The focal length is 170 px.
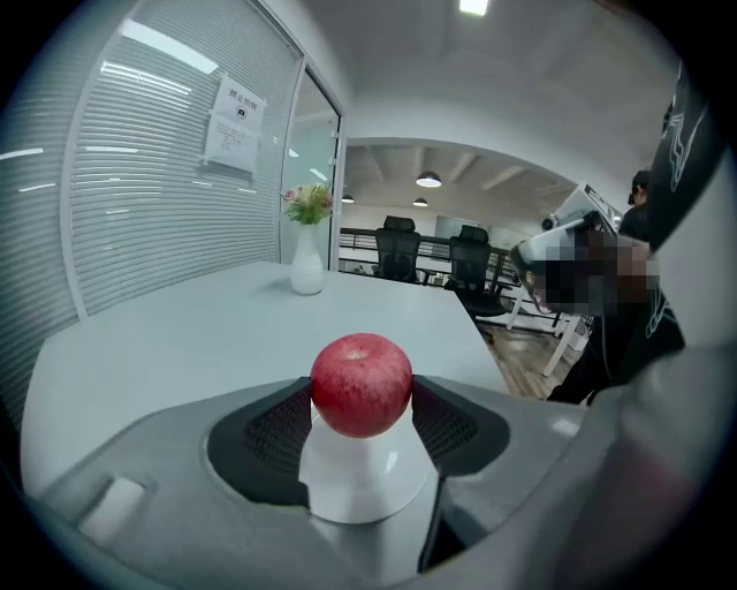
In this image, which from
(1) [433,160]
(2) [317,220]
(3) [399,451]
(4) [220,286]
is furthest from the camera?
(1) [433,160]

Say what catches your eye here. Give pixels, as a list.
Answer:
- white paper notice (234, 119)

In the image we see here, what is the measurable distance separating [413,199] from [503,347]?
3411mm

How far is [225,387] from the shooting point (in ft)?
0.571

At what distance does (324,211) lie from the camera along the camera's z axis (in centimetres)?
43.5

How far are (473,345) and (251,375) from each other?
0.403 m

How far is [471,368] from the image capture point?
0.842 ft

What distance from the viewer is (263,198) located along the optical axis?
35.25 inches

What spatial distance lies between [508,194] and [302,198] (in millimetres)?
4785

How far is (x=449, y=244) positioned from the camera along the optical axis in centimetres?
174.2

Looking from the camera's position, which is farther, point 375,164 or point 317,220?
point 375,164

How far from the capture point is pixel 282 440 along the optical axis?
59mm

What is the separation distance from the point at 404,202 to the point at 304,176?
114.53 inches

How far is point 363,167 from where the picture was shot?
11.543ft

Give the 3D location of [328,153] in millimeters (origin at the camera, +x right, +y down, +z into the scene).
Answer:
(-431, -1563, 1611)

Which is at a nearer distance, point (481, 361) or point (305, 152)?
point (481, 361)

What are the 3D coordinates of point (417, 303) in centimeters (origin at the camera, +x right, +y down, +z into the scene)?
(15.2, 3.1, 51.6)

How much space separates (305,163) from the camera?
1.244 meters
